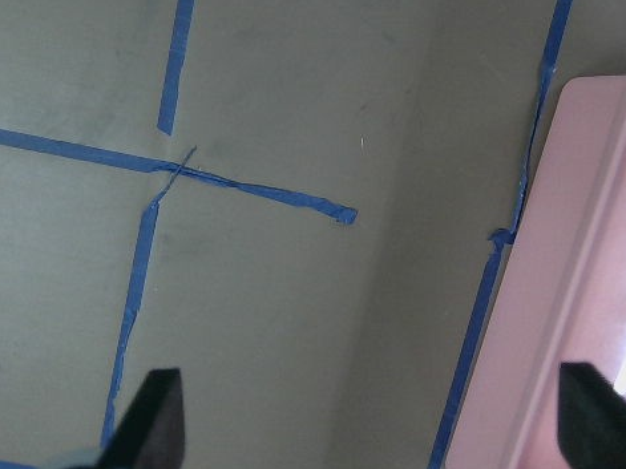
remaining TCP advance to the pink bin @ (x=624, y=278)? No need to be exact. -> Around 27 cm
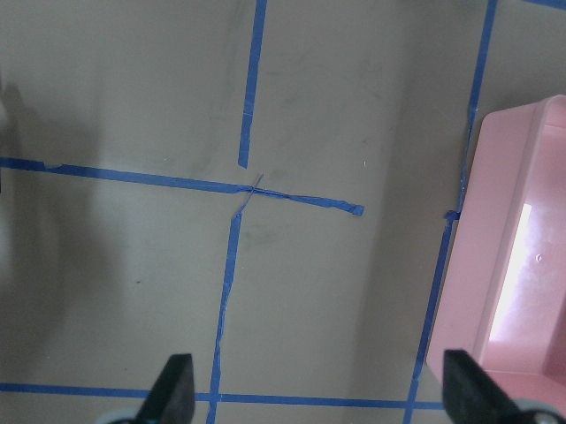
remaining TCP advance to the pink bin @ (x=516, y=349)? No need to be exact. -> Around 33 cm
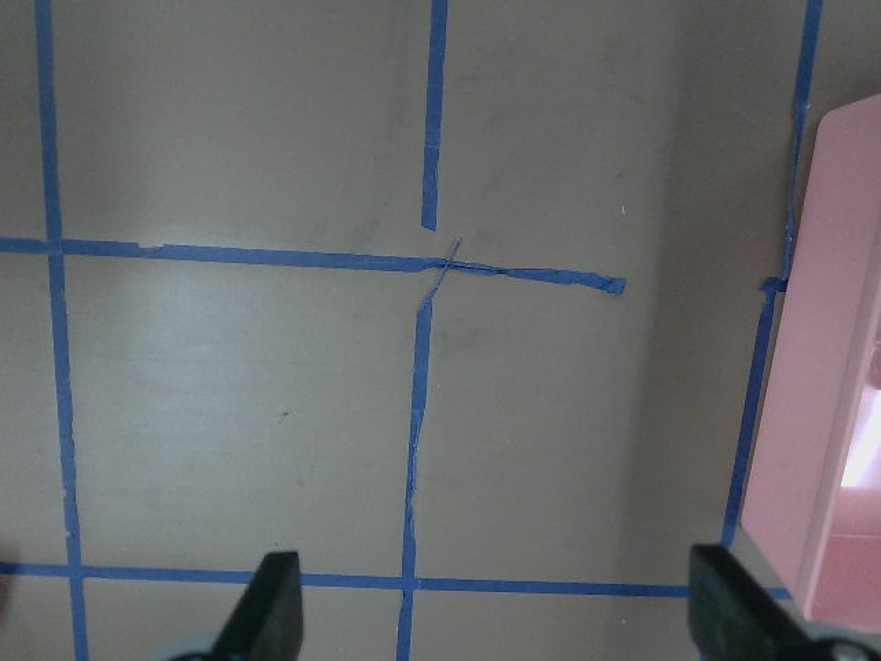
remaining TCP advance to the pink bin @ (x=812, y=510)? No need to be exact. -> Around 21 cm
